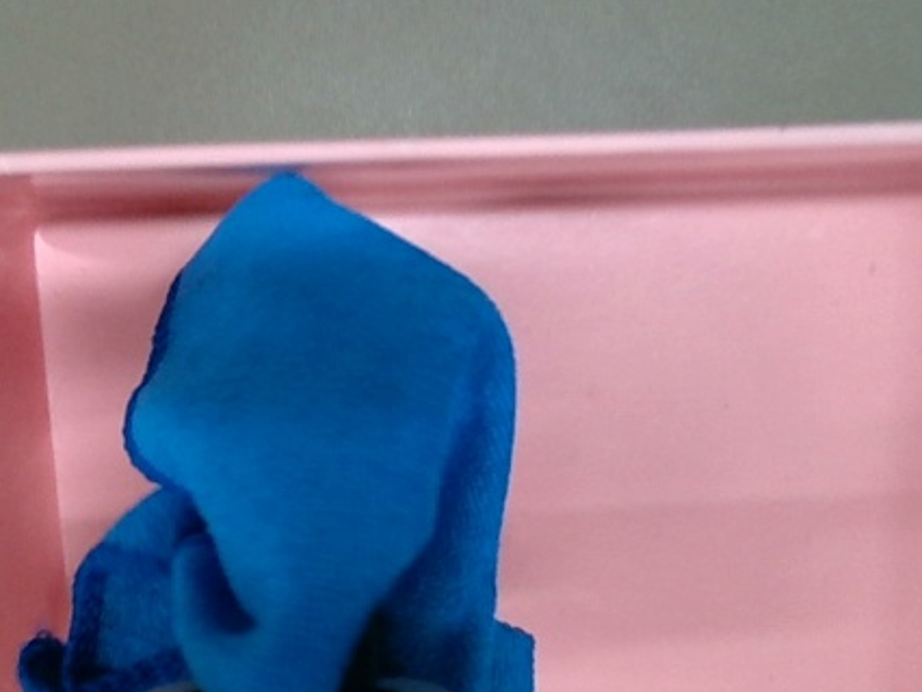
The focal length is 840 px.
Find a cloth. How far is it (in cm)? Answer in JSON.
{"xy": [321, 416], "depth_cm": 12.4}
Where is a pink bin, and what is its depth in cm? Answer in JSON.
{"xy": [778, 546], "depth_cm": 28.3}
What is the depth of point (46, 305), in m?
0.267
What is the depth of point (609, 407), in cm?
27.5
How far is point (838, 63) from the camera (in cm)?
25.6
